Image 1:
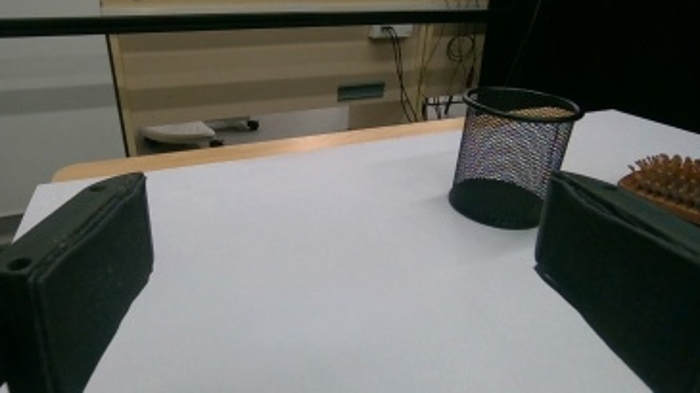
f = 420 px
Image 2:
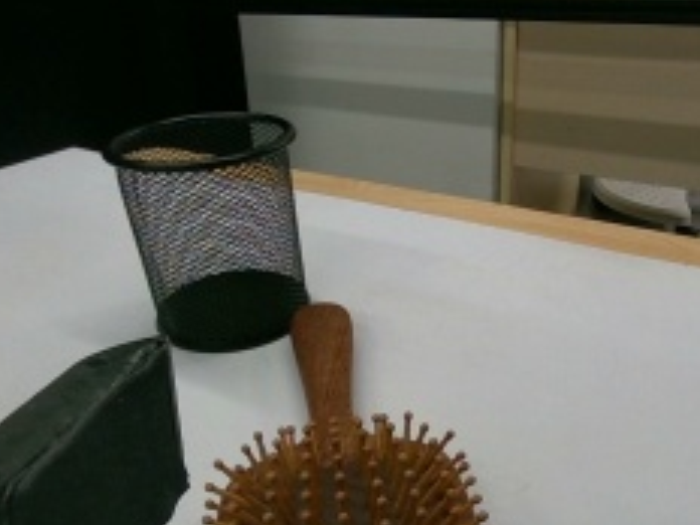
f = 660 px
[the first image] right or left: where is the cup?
Right
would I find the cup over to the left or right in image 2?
Left
